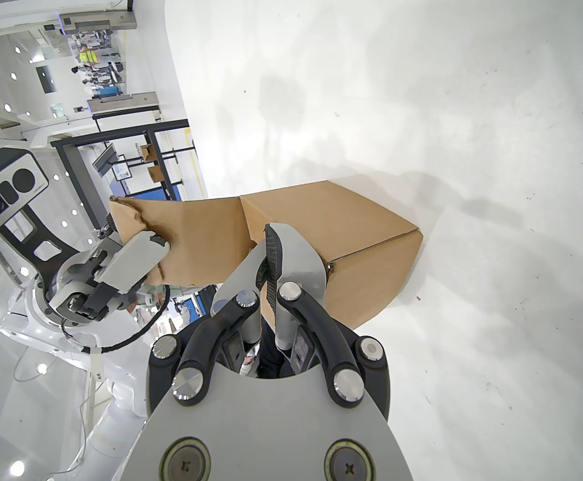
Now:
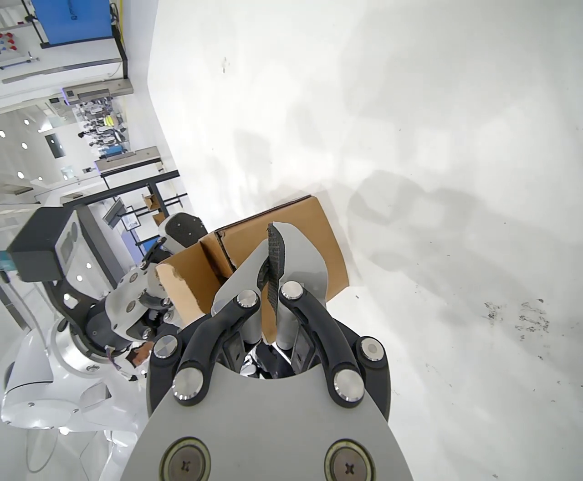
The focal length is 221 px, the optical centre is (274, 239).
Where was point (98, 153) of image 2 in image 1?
[91, 92]
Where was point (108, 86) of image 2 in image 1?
[109, 17]
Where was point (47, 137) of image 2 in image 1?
[38, 69]
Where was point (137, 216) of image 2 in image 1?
[129, 166]
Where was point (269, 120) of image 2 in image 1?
[347, 58]
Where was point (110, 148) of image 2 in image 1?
[104, 88]
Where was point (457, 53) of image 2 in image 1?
out of view
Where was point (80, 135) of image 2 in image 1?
[73, 69]
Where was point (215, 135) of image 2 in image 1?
[249, 75]
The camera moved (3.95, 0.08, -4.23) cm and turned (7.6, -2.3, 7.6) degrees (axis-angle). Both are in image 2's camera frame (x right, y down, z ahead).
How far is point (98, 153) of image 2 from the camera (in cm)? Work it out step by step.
Match in image 1: (91, 92)
Lens distortion: too large to triangulate
Estimated depth: about 445.1 cm
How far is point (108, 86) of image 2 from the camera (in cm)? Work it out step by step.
Match in image 1: (109, 17)
Lens distortion: too large to triangulate
Estimated depth: about 331.8 cm
